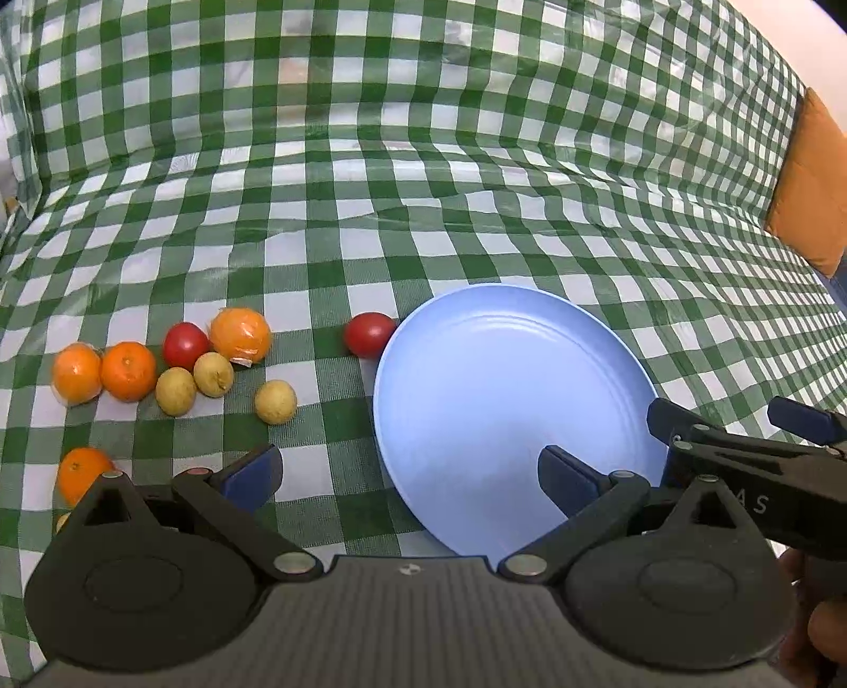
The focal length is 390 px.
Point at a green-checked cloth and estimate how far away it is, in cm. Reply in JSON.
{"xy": [310, 163], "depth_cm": 35.1}
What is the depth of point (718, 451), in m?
0.10
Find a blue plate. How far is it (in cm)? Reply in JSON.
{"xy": [492, 373], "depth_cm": 25.4}
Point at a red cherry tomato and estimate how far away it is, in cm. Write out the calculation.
Position in the image: (369, 333)
Edge pixels: (355, 354), (379, 312)
Size in the image = √((379 - 355)² + (354 - 312)²) = 48 px
Physical size ≈ 2.9 cm
Distance from the camera = focal length · physical size / size in the image = 390 · 2.9 / 48 = 23.6 cm
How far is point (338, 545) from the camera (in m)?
0.18
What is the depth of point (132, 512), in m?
0.06
